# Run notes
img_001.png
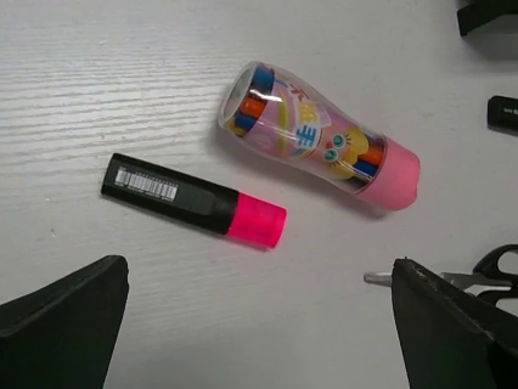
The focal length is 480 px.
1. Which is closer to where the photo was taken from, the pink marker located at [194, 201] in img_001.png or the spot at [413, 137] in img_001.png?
The pink marker located at [194, 201] in img_001.png is nearer.
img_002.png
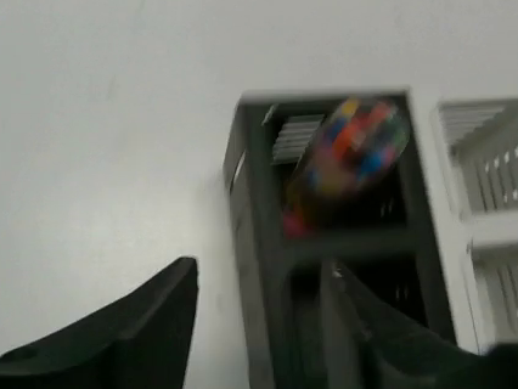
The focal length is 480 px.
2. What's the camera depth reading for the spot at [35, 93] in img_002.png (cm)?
Close to 39.8 cm.
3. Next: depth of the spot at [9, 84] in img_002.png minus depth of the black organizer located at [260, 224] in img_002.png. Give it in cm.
Estimated 14.2 cm.
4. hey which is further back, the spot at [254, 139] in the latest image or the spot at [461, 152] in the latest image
Looks like the spot at [461, 152] in the latest image.
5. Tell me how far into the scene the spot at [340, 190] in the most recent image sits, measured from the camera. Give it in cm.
Looks like 26.6 cm.
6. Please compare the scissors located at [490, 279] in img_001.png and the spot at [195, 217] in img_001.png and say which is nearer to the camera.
The spot at [195, 217] in img_001.png, it seems.
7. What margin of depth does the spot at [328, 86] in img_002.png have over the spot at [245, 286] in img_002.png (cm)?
by 10.4 cm
